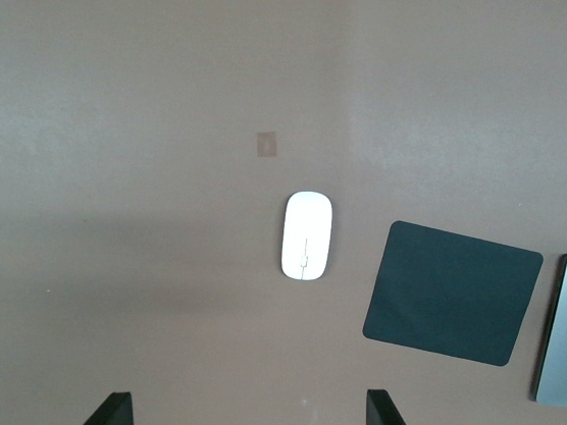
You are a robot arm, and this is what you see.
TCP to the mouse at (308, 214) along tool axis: 33.8 cm
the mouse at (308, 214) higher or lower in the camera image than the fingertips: Higher
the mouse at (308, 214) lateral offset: Right by 5.0 cm
